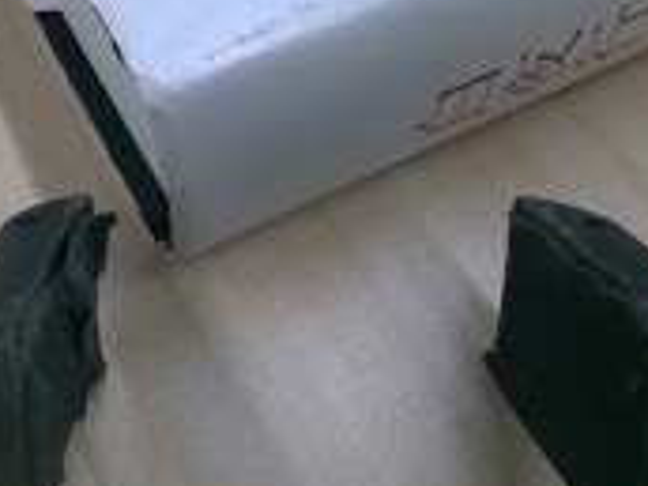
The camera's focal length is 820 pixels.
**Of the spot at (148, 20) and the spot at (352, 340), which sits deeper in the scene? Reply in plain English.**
As for the spot at (148, 20) and the spot at (352, 340), the farther away is the spot at (352, 340).

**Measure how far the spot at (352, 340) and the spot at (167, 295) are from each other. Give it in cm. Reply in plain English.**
Measured in 3D, the distance from the spot at (352, 340) to the spot at (167, 295) is 2.6 cm.

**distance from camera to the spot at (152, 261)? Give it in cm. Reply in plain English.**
The estimated depth of the spot at (152, 261) from the camera is 11.4 cm.

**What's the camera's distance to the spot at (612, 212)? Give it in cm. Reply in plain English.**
The distance from the camera to the spot at (612, 212) is 12.5 cm.

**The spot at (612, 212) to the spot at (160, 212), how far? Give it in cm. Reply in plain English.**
A straight line from the spot at (612, 212) to the spot at (160, 212) would be 6.6 cm long.

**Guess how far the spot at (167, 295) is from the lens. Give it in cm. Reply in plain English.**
In this image, the depth of the spot at (167, 295) is roughly 11.2 cm.

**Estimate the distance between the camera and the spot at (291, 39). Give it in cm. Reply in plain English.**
The spot at (291, 39) sits 8.6 cm from the camera.

